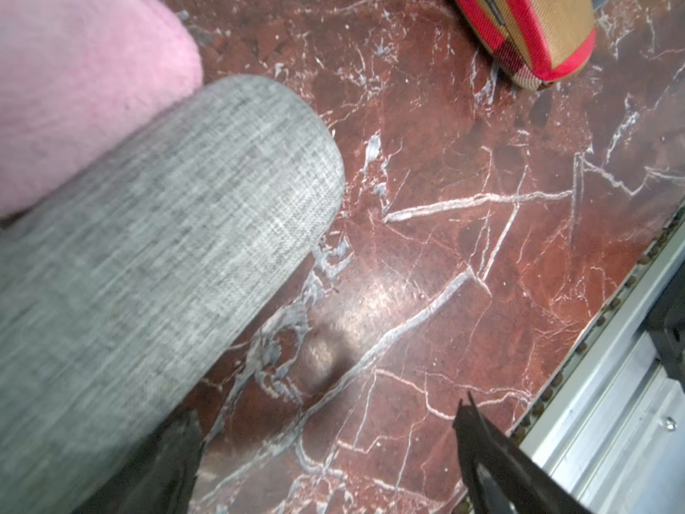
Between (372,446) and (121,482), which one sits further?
(372,446)

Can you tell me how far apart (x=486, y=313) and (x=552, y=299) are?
56 mm

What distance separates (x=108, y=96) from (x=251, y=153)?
42 millimetres

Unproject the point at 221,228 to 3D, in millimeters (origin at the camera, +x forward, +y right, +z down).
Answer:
(84, -36, -8)

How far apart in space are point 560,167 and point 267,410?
0.223 metres

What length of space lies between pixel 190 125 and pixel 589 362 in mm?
263

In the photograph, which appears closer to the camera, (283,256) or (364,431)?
(283,256)

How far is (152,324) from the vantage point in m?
0.075

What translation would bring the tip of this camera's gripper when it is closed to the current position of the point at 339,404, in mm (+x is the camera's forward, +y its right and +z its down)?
(38, 3, 13)

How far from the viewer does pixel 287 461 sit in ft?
0.403

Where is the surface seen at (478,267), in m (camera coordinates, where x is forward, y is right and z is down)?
(0.168, 0.077, 0.006)

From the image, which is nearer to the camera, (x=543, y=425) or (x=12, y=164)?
(x=12, y=164)

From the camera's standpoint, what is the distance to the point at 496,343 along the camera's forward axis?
171 mm

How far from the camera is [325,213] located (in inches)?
4.23

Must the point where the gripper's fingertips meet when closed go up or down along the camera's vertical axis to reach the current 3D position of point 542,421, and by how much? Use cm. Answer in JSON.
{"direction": "down", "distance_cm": 4.5}

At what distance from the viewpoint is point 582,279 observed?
202mm

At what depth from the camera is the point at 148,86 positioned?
85mm

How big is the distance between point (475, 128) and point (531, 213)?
0.203ft

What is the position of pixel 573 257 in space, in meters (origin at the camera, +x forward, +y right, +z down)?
(0.199, 0.153, 0.000)

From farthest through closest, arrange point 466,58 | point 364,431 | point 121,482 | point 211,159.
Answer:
point 466,58
point 364,431
point 211,159
point 121,482

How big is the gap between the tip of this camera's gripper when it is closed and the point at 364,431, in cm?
5.3

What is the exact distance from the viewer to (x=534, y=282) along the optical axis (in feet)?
0.605

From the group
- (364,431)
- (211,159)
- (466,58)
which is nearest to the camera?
(211,159)

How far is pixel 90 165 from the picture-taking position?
7.9 cm

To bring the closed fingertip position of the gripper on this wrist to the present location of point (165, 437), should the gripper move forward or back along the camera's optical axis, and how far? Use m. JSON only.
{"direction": "back", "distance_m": 0.020}

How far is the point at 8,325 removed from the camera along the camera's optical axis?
6.2 cm

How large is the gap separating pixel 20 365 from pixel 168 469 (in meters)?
0.042
